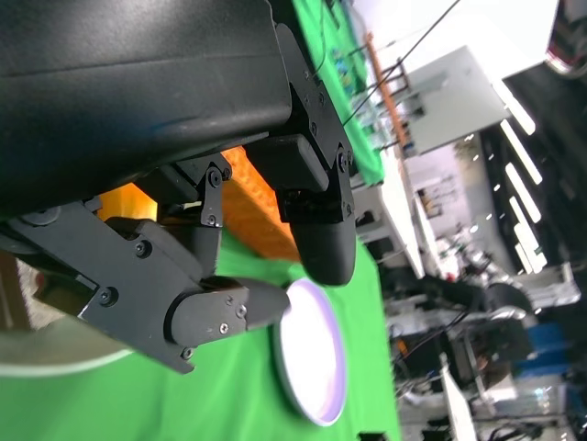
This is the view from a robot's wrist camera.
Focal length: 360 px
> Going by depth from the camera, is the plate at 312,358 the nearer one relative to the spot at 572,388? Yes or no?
yes
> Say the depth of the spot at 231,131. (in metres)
0.073 m
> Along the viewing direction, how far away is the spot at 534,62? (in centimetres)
221.7 cm
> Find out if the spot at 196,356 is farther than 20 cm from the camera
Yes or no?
yes
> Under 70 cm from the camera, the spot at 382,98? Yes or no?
no
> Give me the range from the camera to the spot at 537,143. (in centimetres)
509.9 cm
